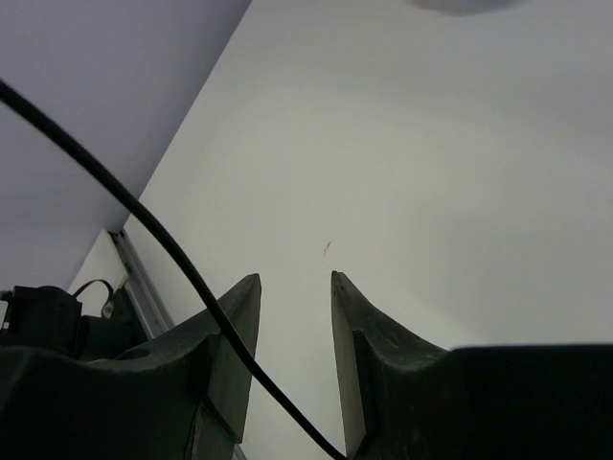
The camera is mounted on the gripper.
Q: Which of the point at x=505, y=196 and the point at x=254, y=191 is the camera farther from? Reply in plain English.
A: The point at x=254, y=191 is further away.
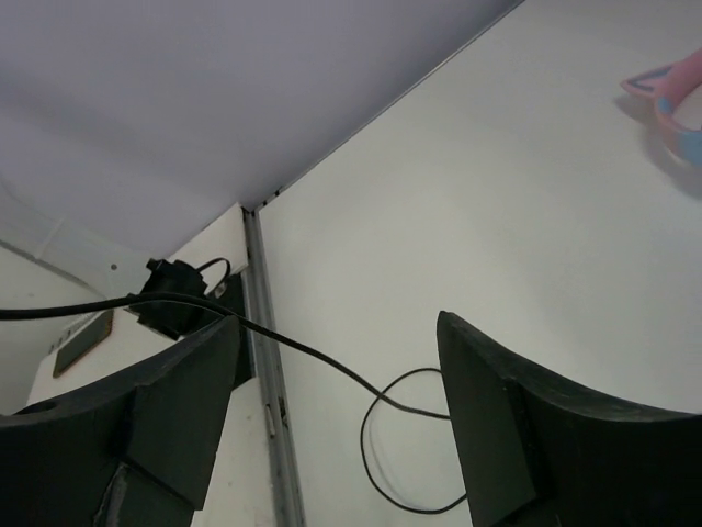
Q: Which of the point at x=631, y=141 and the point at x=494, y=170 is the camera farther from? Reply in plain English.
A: The point at x=494, y=170 is further away.
